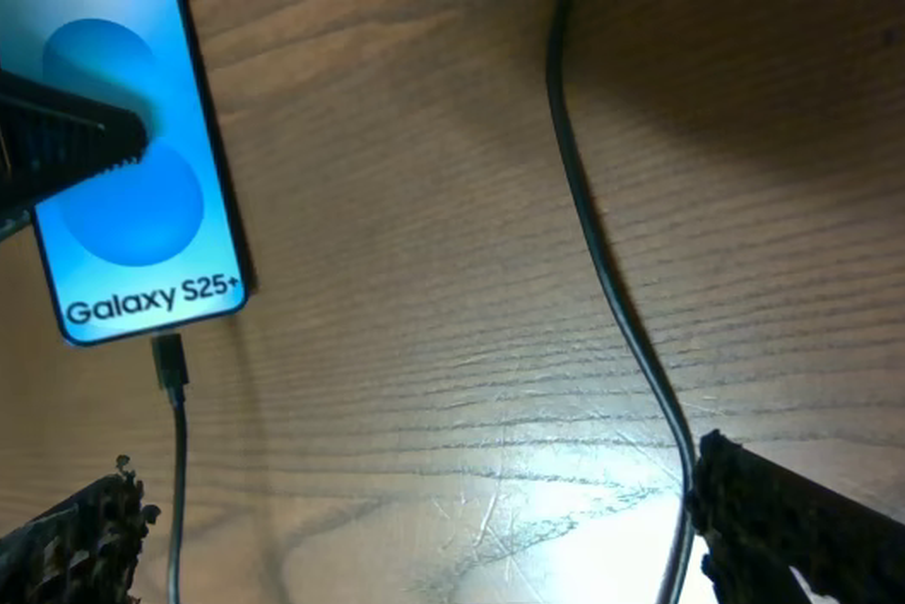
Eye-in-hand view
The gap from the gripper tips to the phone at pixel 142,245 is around 0.19 metres.
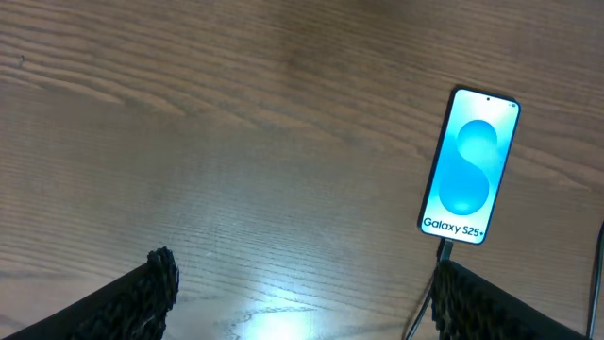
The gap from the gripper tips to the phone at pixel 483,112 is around 0.30 metres.
